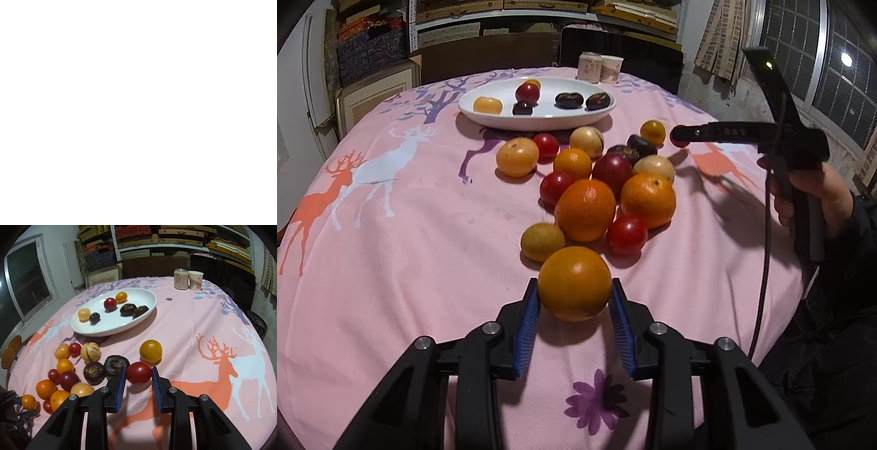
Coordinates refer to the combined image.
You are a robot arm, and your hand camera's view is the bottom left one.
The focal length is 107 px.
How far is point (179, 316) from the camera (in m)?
0.25
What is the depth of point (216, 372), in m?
0.14
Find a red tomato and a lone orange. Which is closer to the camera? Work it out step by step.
Red tomato: at (139, 373), depth ≈ 11.7 cm
Lone orange: at (151, 351), depth ≈ 15.9 cm
Compare the depths: 11.7 < 15.9
Closer: red tomato
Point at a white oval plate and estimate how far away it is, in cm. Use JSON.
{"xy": [147, 294], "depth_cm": 31.0}
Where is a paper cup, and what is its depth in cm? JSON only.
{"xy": [195, 280], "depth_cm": 34.8}
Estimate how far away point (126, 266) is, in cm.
112.3
